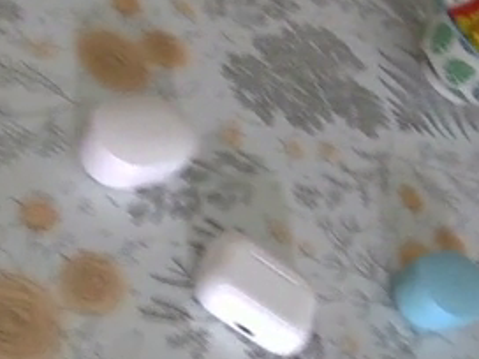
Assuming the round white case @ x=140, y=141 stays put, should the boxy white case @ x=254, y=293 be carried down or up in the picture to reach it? Up.
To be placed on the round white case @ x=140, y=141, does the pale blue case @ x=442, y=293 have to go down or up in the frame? Up.
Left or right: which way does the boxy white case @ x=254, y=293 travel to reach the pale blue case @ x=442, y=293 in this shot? Right.
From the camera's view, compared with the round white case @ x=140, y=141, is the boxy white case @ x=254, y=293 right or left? Right.
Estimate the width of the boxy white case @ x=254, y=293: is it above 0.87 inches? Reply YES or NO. YES.
